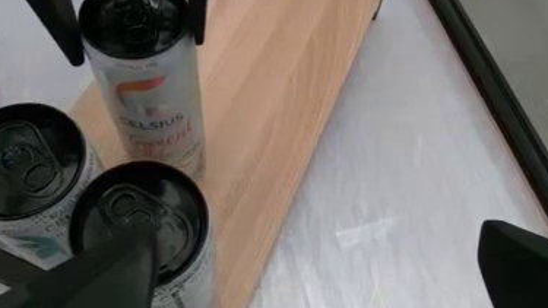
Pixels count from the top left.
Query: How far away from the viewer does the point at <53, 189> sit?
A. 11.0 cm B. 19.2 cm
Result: B
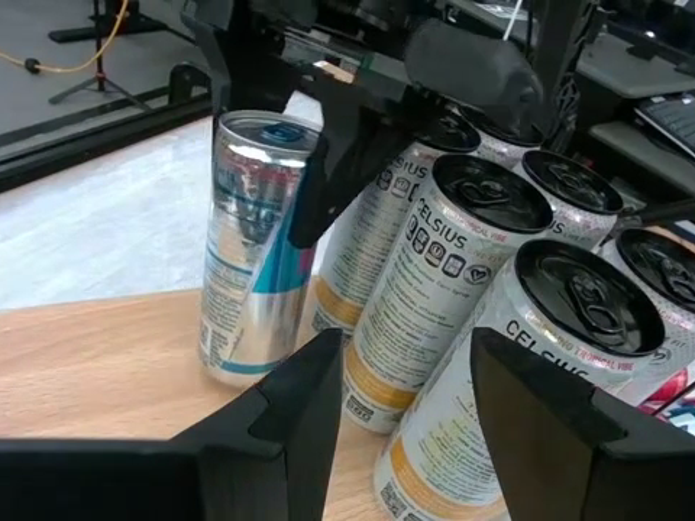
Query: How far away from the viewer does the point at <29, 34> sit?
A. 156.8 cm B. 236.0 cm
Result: B
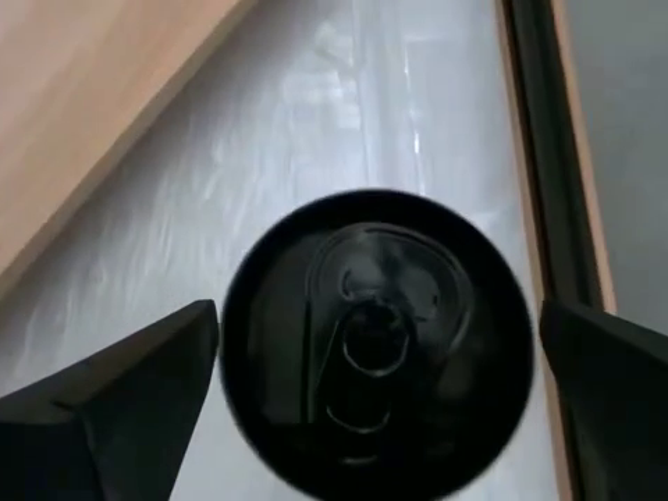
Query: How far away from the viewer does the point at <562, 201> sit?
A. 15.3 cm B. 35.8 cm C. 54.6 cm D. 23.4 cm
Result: D
